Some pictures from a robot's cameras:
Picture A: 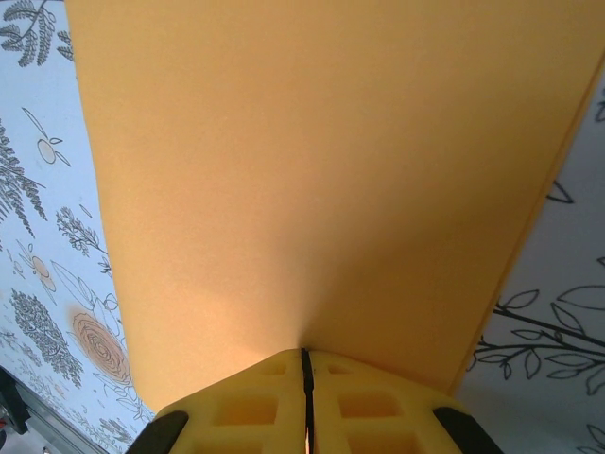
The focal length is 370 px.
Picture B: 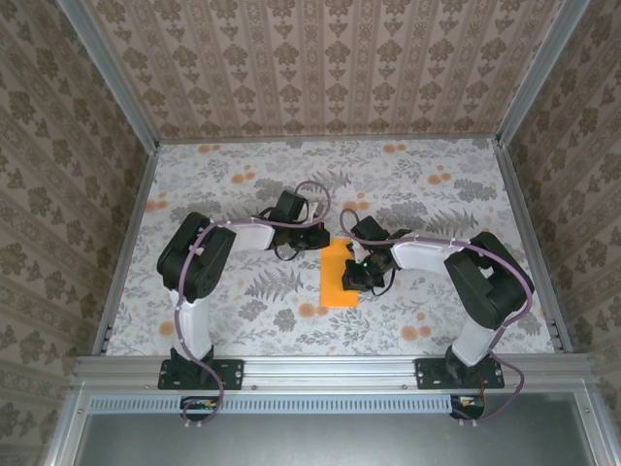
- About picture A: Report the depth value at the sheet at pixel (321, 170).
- about 0.066 m
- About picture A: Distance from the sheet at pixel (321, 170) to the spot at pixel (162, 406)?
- about 0.127 m
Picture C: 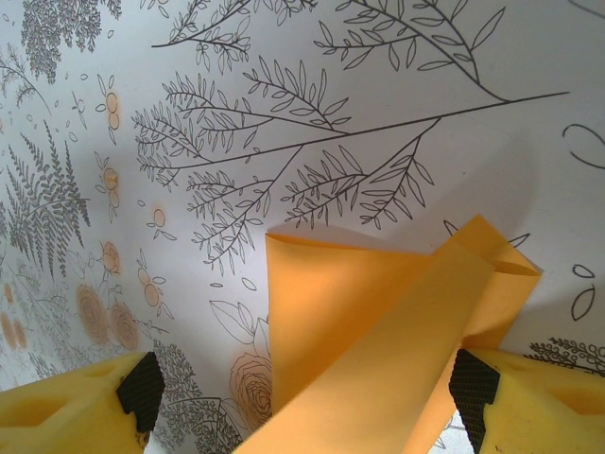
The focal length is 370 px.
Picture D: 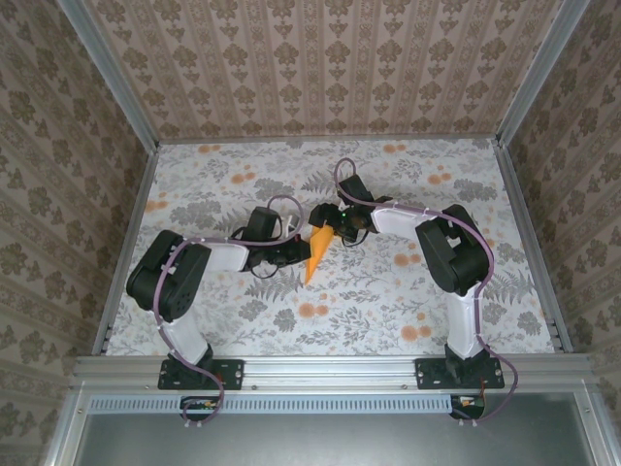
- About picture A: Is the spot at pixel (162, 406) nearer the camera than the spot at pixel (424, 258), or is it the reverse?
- the spot at pixel (424, 258)
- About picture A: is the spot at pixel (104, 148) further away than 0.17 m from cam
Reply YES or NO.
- NO
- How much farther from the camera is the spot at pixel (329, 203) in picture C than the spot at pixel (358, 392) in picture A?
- 0.039 m
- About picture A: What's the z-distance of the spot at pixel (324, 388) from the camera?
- about 0.069 m
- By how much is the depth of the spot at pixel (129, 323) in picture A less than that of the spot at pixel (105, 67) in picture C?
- 0.035 m
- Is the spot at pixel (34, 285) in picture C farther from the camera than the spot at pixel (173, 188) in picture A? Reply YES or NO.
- YES
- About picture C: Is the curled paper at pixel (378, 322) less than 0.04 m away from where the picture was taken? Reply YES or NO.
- NO
